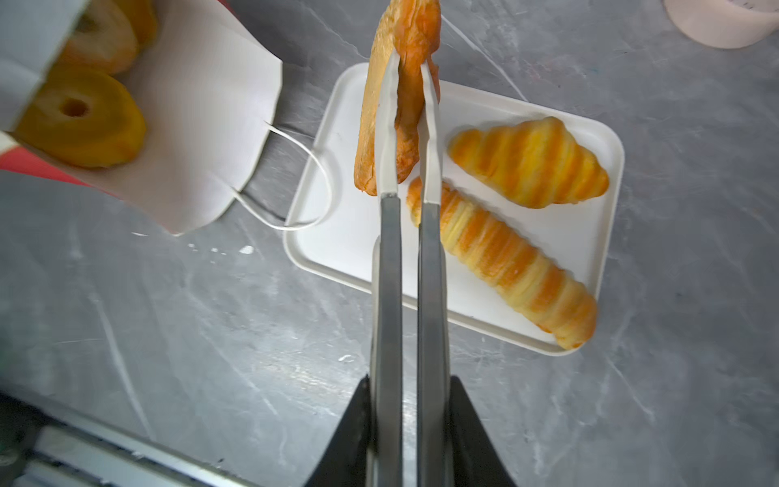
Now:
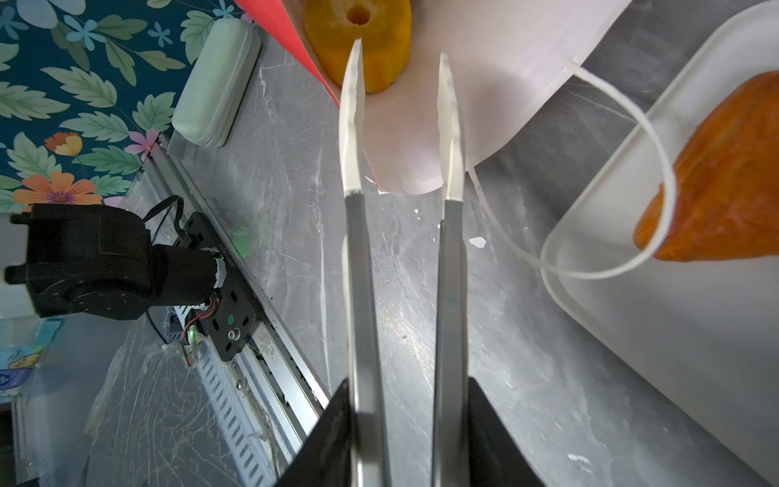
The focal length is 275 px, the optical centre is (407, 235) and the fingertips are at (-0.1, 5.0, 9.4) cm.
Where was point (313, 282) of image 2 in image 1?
[102, 352]
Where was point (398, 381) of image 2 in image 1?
[215, 387]
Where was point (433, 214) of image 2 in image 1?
[207, 242]
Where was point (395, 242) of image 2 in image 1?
[180, 278]
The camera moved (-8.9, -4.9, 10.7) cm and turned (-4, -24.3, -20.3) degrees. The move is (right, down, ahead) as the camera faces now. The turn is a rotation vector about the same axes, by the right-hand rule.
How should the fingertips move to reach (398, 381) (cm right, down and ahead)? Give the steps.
In image 1: (215, 387)
Lens distortion: small
Without the rotation = (215, 387) rotated by (4, 24.3, 20.3) degrees = (329, 296)
Parallax in y = 296 − 381 = -85 px
Pixels from centre = 296 − 235 = 61 px
Depth = (focal length × move down − pixels from centre × move ahead) ÷ parallax = (275 × (-4.9) − 61 × 10.7) ÷ (-85) = (-1347.5 − 652.7) ÷ (-85) = -2000.2 ÷ (-85) = 23.5 cm
Right of the camera ≈ -0.8 cm
Down from the camera ≈ 11.8 cm
From the fingertips = (right, down, depth) − fingertips = (-0.8, 11.8, 23.5) − (-0.1, 5.0, 9.4) = (-0.7, 6.8, 14.1) cm
Between the fingers? no
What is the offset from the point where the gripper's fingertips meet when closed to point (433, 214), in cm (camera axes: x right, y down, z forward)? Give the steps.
In image 1: (207, 242)
Lens distortion: small
Without the rotation = (207, 242) rotated by (4, 24.3, 20.3) degrees = (358, 184)
Parallax in x = 358 − 433 = -75 px
Pixels from centre = 358 − 407 = -49 px
Depth = (focal length × move right − pixels from centre × move ahead) ÷ parallax = (275 × (-8.9) − (-49) × 10.7) ÷ (-75) = (-2447.5 − (-524.3)) ÷ (-75) = -1923.2 ÷ (-75) = 25.6 cm
Right of the camera ≈ 2.4 cm
Down from the camera ≈ -1.8 cm
From the fingertips = (right, down, depth) − fingertips = (2.4, -1.8, 25.6) − (-0.1, 5.0, 9.4) = (2.5, -6.8, 16.2) cm
Between the fingers? no
